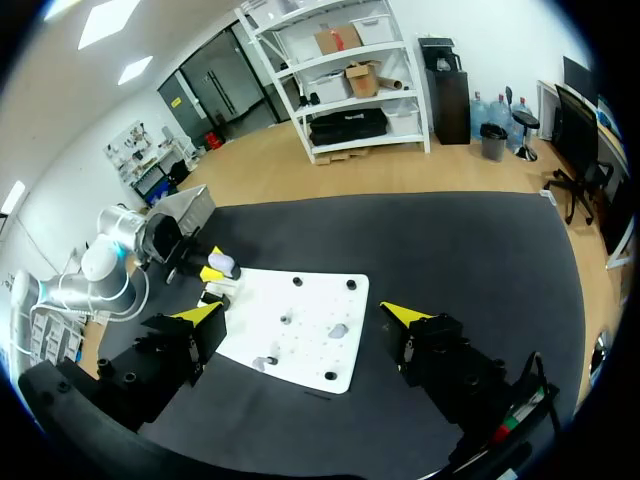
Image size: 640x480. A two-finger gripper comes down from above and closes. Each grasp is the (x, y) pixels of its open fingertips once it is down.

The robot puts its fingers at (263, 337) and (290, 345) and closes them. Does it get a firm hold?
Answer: No

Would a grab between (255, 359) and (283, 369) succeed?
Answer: Yes

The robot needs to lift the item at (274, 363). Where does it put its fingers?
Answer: [[251, 355], [288, 374]]

